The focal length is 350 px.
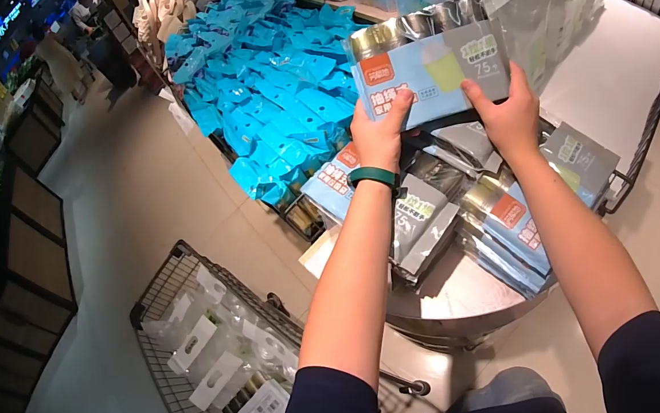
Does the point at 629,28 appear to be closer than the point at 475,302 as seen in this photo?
No

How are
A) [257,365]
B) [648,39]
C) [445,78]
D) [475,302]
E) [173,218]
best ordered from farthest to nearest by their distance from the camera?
[173,218] > [257,365] > [648,39] > [475,302] > [445,78]

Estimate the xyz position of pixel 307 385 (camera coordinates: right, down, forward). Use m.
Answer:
(-0.029, 0.166, 0.303)

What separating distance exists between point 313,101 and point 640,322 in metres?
0.565

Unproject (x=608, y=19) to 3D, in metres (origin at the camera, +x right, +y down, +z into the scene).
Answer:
(0.727, -0.520, 0.632)

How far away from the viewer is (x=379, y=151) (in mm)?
447

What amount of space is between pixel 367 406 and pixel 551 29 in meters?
0.700

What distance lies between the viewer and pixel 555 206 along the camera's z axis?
342 mm

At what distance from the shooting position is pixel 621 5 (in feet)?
2.072

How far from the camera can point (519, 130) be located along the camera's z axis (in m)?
0.386

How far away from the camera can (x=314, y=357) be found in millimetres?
329

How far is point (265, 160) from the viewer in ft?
1.861

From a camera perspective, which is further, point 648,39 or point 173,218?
point 173,218

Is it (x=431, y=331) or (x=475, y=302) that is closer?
(x=475, y=302)

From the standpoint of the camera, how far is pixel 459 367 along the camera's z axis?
1.244 meters

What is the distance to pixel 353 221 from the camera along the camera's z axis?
41.6 centimetres

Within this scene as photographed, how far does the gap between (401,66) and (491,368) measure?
4.321ft

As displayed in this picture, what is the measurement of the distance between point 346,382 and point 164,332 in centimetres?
90.8

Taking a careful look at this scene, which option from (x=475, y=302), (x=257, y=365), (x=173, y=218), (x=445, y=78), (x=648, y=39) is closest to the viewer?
(x=445, y=78)

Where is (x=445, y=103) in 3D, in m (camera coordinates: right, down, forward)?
(0.146, -0.135, 0.426)

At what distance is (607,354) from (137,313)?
122.0 cm

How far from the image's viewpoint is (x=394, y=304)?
55.4 centimetres

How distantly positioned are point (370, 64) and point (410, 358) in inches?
54.02
